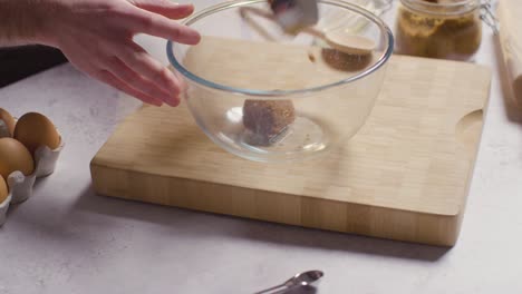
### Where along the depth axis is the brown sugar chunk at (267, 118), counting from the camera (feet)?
The depth is 4 ft.

